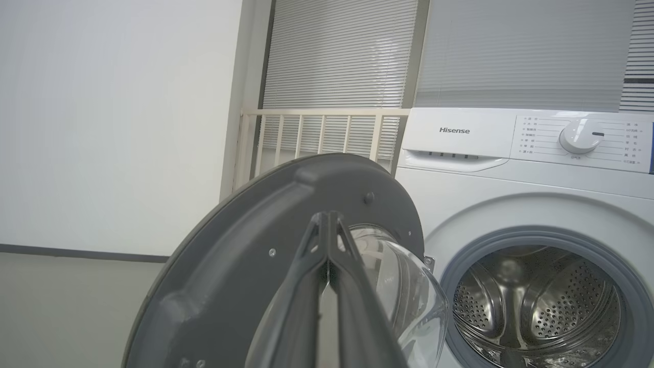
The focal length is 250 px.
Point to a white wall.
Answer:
(102, 128)

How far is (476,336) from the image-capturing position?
53.1 cm

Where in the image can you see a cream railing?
(322, 113)

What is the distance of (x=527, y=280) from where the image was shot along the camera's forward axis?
0.49 m

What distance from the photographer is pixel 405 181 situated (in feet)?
1.70
